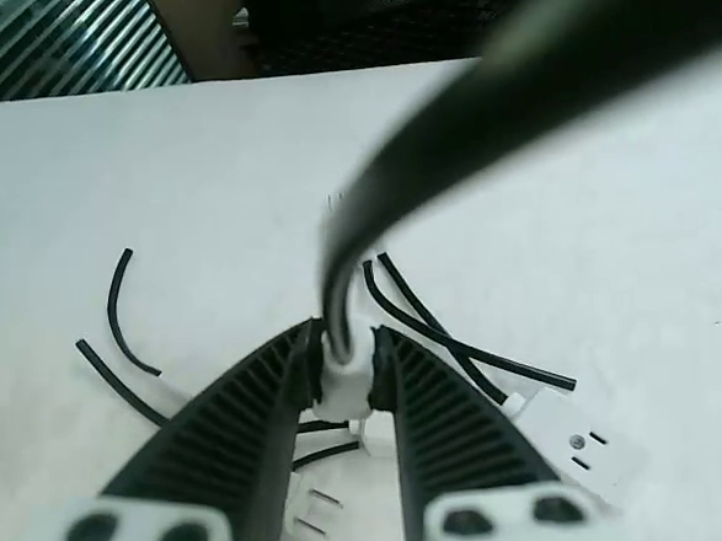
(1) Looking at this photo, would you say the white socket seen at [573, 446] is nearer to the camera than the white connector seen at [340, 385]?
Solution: no
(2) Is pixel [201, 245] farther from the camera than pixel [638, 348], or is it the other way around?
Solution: pixel [201, 245]
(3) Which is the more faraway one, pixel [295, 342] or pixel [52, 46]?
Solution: pixel [52, 46]
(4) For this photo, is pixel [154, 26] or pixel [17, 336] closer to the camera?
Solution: pixel [17, 336]
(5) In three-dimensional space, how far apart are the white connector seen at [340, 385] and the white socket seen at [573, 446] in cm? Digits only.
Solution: 11.9
